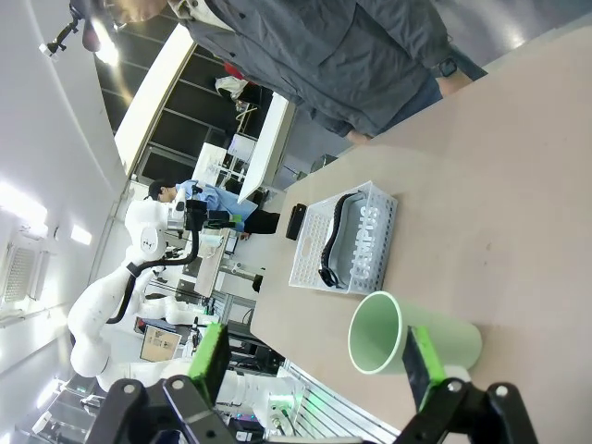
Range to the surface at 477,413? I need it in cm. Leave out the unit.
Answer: 8.1
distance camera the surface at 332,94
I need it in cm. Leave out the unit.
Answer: 71.0
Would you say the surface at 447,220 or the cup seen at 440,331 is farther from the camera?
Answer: surface at 447,220
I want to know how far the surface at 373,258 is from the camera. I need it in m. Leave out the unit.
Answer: 0.608
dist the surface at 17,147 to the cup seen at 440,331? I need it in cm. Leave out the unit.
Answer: 394.8
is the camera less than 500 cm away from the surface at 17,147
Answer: yes
